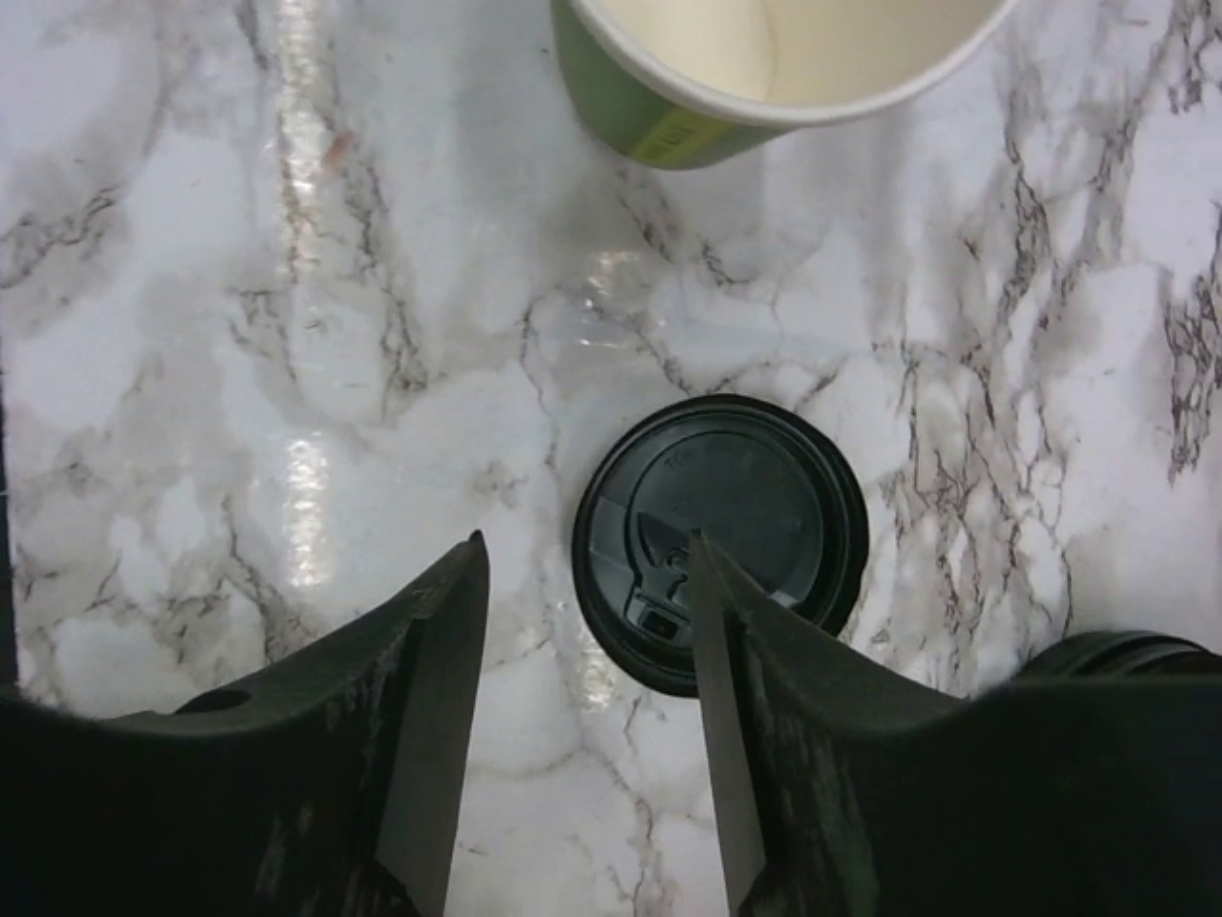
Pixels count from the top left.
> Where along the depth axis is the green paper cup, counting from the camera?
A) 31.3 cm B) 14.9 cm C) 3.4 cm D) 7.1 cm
B)
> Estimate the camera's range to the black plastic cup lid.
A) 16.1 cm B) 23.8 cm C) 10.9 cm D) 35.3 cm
B)
